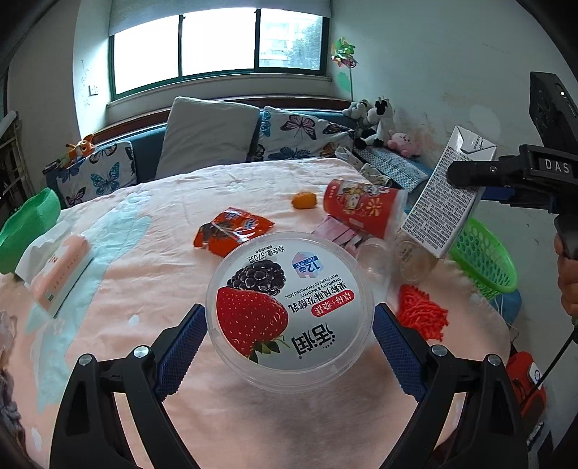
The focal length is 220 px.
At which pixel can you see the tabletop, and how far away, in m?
(145,274), 0.279 m

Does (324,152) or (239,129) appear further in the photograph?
(324,152)

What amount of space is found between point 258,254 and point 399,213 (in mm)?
208

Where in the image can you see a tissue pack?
[58,267]

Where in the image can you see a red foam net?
(423, 314)

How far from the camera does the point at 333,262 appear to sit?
0.121 meters

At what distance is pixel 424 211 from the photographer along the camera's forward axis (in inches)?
5.78

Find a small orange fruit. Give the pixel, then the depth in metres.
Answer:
[304, 200], 0.404 metres

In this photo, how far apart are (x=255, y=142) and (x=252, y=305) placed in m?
1.230

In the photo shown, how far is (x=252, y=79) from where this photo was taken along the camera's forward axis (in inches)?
58.31

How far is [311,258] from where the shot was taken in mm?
122

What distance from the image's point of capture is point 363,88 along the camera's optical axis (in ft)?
4.295

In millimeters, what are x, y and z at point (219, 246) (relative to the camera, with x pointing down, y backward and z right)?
(1, -303, -96)

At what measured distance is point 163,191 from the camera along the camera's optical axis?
462mm

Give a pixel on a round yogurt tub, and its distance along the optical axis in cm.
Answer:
(291, 305), 10.6 cm

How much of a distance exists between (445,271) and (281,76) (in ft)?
6.507

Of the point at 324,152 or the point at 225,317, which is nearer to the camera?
the point at 225,317

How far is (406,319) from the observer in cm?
20.3

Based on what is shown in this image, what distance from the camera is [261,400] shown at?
0.561 feet

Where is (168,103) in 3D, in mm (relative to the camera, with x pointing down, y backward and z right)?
(-1170, -1354, -987)

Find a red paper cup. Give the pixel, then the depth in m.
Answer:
[361, 207], 0.285 m

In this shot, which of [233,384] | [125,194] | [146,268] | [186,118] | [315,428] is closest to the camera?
[315,428]

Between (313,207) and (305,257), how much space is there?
30.7 centimetres
